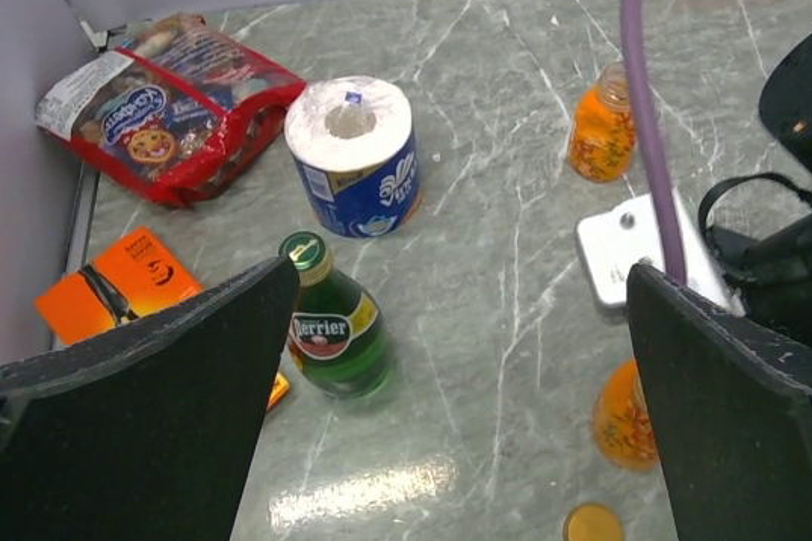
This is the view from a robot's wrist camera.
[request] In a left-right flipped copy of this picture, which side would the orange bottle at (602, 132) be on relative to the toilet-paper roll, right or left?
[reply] left
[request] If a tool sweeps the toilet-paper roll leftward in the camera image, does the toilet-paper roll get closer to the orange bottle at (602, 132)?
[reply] no
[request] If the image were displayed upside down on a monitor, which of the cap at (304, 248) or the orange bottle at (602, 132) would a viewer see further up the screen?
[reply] the cap
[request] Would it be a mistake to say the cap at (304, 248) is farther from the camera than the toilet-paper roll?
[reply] yes
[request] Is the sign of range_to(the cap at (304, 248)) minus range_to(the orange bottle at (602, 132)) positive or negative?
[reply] negative
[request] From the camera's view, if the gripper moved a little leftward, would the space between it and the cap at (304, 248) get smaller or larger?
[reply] smaller
